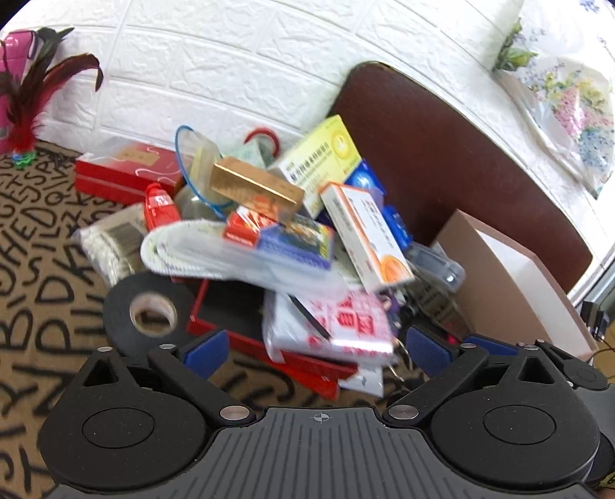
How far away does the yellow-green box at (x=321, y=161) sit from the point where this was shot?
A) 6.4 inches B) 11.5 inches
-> B
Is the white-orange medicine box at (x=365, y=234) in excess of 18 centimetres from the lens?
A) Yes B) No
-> A
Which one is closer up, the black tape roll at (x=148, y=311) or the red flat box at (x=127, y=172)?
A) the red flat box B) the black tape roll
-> B
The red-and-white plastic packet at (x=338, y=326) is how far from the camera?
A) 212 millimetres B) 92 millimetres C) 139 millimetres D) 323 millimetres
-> A
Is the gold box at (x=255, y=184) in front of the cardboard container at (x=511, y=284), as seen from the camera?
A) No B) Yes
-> B
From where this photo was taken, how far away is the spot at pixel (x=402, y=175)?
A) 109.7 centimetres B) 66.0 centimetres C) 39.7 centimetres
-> C
